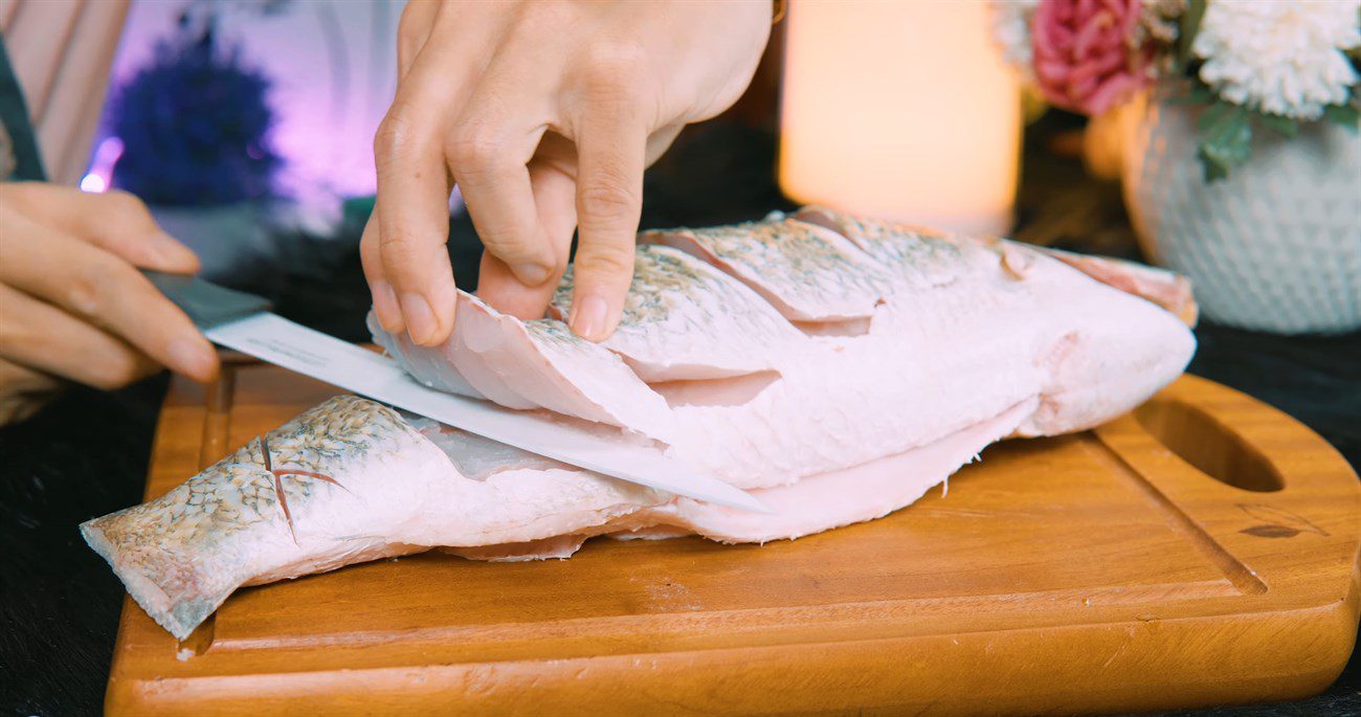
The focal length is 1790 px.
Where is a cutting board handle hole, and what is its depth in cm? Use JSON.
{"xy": [1209, 445], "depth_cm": 56.0}
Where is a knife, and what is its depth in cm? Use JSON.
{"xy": [409, 395], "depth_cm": 46.0}
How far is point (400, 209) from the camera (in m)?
0.430
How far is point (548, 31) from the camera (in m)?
0.434
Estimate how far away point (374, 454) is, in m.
0.433
